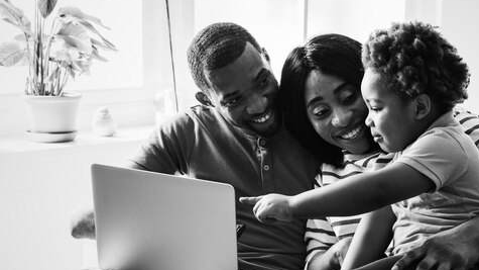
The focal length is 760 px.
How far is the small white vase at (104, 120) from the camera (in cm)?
260.2
